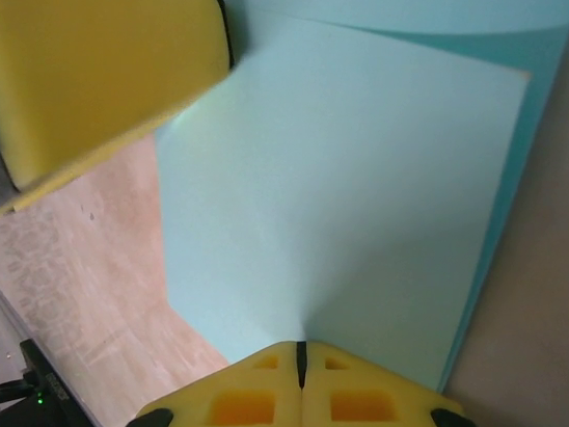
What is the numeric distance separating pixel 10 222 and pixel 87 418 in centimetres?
16.3

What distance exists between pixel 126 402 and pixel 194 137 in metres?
0.19

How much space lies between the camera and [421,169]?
6.1 centimetres

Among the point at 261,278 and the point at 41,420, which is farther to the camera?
the point at 41,420

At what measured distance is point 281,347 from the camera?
0.283 ft

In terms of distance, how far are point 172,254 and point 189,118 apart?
4.8 centimetres

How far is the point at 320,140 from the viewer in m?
0.07

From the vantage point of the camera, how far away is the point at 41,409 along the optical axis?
0.35 meters

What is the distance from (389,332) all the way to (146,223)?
0.09 metres

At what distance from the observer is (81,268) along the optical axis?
213mm

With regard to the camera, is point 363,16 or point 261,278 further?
point 261,278

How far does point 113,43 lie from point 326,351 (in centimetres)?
6.7

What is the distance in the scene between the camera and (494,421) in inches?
2.55

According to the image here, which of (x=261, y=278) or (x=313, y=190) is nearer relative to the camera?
(x=313, y=190)

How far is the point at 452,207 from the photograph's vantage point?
5.9 cm

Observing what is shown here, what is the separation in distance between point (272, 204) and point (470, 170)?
4.4 cm

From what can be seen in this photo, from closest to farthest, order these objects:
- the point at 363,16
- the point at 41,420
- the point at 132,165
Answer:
the point at 363,16 < the point at 132,165 < the point at 41,420

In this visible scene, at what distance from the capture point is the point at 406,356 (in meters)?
0.07

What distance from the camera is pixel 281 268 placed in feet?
0.30

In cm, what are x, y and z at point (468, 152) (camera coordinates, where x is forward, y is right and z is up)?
(5.5, 2.6, 0.9)

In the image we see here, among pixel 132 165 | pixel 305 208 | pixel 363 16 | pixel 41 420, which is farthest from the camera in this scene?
pixel 41 420

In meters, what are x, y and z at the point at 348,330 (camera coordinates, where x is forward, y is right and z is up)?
(0.083, 0.013, -0.024)

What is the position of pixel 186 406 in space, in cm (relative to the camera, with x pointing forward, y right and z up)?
(6.5, -1.5, -3.0)
